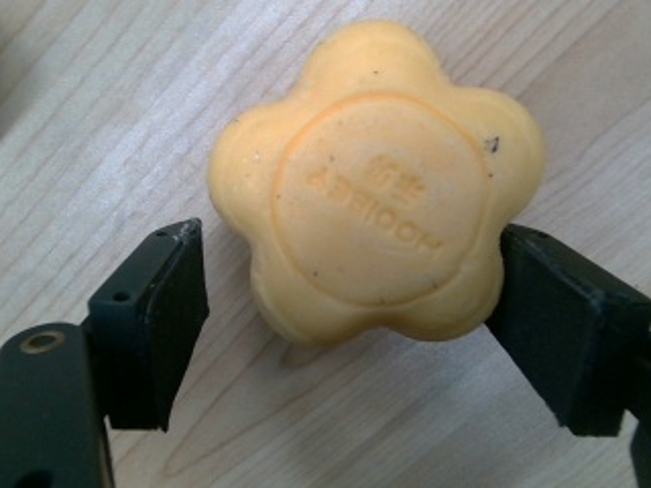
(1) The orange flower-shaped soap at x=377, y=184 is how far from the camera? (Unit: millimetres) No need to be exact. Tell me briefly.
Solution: Estimated at 68 millimeters.
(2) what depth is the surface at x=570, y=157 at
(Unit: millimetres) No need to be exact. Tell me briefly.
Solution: Roughly 112 millimeters.
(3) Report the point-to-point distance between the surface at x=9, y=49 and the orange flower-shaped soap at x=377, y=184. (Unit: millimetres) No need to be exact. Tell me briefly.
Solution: About 101 millimeters.
